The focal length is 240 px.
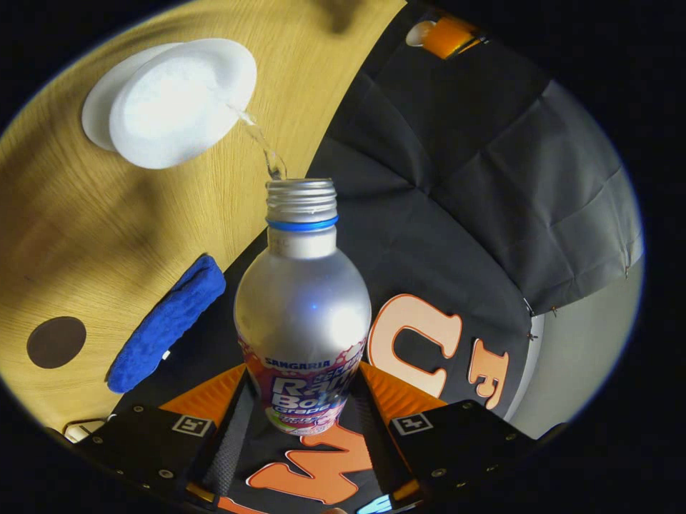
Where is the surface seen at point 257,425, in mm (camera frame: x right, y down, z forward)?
(-138, 359, 292)

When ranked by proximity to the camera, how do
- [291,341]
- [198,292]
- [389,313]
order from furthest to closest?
[389,313] > [198,292] > [291,341]

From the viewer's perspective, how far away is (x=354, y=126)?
617mm

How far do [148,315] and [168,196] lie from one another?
20.4cm

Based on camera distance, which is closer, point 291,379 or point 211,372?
point 291,379

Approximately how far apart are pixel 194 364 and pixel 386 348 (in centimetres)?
40.4

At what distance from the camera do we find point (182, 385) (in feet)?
0.955

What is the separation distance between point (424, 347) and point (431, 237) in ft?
1.187

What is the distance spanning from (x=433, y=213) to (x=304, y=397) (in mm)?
733

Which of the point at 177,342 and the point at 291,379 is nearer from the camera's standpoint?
the point at 291,379

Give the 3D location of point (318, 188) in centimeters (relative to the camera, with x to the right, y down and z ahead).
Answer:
(-0.7, -2.5, 7.1)

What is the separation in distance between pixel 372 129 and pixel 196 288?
693 millimetres

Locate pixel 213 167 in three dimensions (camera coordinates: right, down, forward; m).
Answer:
(-0.146, -0.123, 0.218)

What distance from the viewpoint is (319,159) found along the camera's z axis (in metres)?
0.619

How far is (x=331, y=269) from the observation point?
0.080 m

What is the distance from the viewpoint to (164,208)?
17.4cm

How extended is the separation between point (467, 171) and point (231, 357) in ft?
2.950

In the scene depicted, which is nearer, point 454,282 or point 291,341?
point 291,341

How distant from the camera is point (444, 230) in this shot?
0.695 metres

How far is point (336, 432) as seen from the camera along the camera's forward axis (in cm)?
32.4

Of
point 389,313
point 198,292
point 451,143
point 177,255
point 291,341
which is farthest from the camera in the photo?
point 451,143

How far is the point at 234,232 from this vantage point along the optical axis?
0.385m

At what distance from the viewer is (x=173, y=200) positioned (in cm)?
18.1
